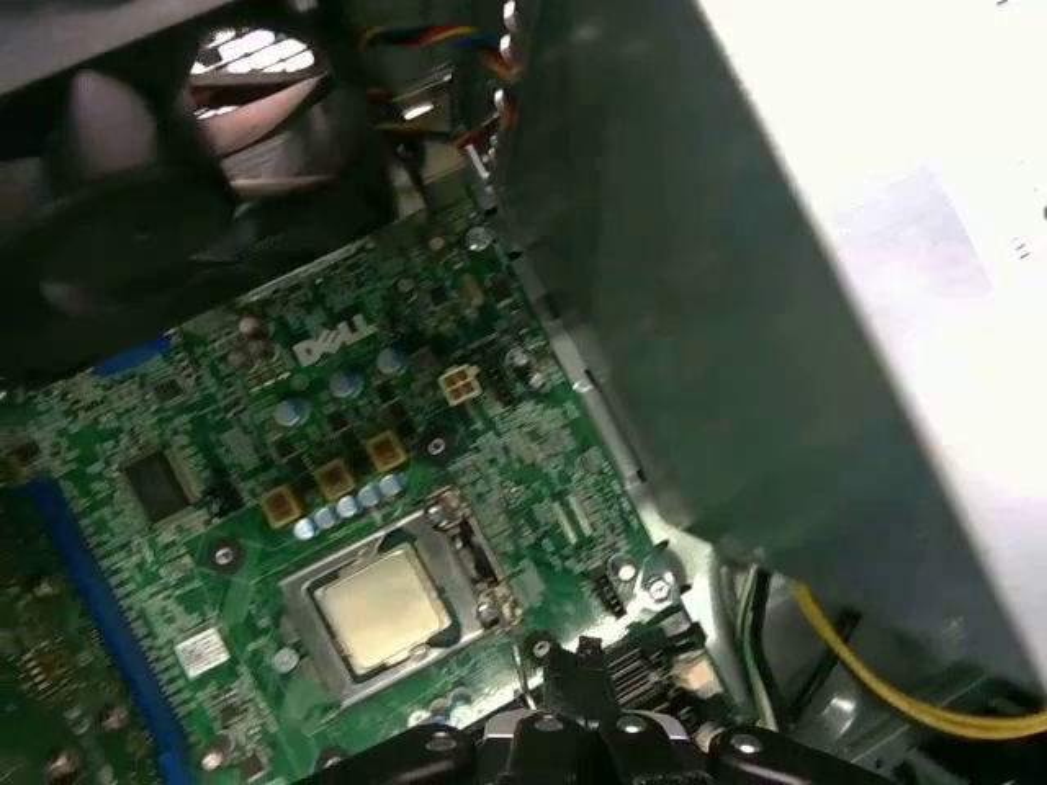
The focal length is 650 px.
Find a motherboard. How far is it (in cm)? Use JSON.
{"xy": [332, 497], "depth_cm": 20.3}
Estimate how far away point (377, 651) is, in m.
0.204
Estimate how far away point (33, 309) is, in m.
0.133
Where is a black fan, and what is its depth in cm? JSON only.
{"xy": [143, 213], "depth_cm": 10.9}
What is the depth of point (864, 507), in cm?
10.0
